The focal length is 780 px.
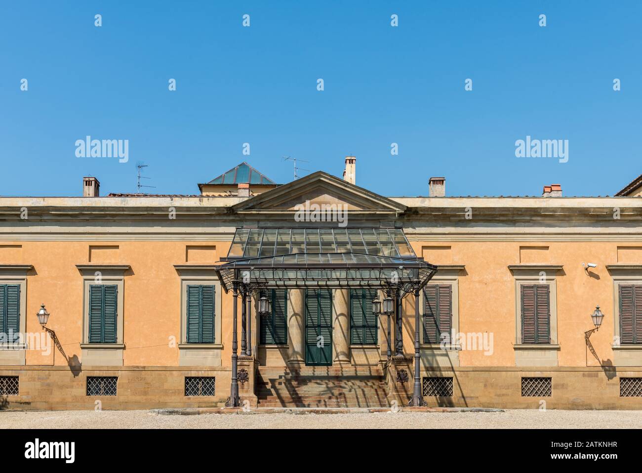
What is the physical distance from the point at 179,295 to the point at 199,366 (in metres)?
2.27

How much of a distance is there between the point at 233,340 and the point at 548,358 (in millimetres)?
9814

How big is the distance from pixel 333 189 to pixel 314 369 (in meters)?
5.64

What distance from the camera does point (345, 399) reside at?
22.3 metres

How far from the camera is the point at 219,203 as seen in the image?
24547mm

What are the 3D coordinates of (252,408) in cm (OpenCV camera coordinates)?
(-183, 460, 2080)

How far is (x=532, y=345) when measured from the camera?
2394 cm

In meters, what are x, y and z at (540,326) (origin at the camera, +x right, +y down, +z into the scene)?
(6.77, 2.79, 24.03)

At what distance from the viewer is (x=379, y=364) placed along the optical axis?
2373 centimetres

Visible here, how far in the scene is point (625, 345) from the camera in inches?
941

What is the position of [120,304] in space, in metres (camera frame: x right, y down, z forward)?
(-6.15, 2.08, 23.89)

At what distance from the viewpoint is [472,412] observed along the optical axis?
782 inches

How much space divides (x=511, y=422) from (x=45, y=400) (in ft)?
45.7

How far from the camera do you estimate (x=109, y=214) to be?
24219 mm

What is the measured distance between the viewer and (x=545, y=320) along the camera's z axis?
24047mm

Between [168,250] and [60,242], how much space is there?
3.37 meters

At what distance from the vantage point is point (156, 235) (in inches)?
957
